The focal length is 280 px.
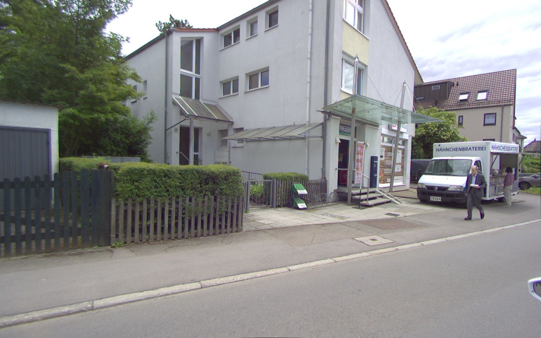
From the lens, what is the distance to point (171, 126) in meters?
14.3

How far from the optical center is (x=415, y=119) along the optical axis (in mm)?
23294

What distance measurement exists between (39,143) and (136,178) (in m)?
4.61

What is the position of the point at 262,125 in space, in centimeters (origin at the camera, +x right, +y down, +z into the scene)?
(-48, -213, 1360)

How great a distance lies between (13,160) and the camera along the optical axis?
23.8 ft

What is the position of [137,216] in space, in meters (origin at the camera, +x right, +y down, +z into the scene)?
(-2.50, 0.81, 5.15)

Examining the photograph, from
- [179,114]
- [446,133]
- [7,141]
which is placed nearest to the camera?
[7,141]

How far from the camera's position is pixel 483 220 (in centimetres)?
858

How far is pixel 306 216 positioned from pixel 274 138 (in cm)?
597

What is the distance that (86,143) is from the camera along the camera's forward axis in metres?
11.8

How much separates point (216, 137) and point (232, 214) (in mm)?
10905

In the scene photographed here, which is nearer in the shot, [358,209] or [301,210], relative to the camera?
[301,210]

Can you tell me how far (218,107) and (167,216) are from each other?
11.1 meters

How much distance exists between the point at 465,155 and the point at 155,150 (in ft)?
50.2

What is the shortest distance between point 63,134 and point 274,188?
8254 mm

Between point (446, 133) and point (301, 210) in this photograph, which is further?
point (446, 133)

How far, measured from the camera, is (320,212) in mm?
8493

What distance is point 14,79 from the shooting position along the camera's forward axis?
35.2 ft

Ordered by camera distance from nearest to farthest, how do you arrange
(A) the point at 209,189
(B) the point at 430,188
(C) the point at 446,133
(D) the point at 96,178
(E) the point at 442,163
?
(D) the point at 96,178 → (A) the point at 209,189 → (B) the point at 430,188 → (E) the point at 442,163 → (C) the point at 446,133

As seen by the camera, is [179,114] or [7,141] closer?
[7,141]

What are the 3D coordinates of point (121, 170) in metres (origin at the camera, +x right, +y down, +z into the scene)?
(-2.76, 0.00, 5.05)

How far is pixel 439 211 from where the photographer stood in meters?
9.76

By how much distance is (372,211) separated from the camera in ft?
30.1
